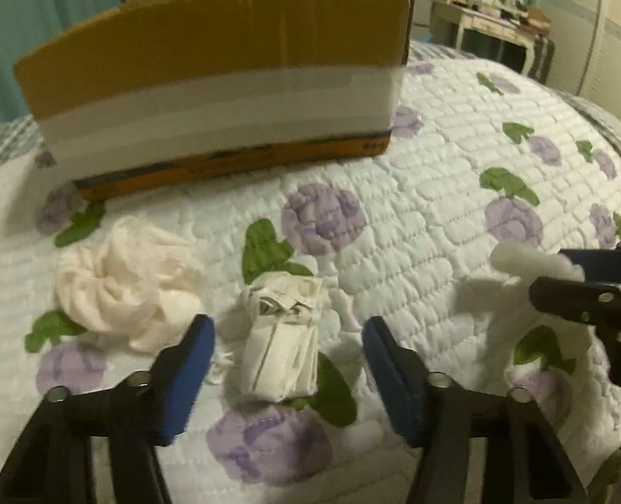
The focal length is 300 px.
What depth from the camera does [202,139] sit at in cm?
13.9

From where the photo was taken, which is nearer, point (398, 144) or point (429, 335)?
point (429, 335)

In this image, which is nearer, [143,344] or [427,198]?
[143,344]

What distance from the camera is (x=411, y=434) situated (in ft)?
0.211

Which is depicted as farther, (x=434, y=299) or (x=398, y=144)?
(x=398, y=144)

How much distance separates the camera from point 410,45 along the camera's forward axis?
0.970ft

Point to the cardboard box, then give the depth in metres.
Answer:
[218, 81], 0.115 metres

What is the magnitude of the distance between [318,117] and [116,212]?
0.446ft

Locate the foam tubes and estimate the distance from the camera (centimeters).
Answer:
[522,257], 10.9 centimeters

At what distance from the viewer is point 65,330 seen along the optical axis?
4.77 inches

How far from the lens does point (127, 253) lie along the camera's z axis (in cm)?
10.6

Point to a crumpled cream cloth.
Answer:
(121,288)

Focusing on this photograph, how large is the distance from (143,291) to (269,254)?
2.55 inches

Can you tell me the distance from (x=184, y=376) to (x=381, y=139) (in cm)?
16.3

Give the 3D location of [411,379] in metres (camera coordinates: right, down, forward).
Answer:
(0.030, 0.037, 0.077)

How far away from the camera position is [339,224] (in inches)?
5.96

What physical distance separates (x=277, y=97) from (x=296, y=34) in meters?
0.034

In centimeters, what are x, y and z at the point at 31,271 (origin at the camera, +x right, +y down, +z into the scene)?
(-18.7, 1.5, 13.3)

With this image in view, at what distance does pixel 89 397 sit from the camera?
6.0 cm

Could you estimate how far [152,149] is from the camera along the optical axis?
0.135m
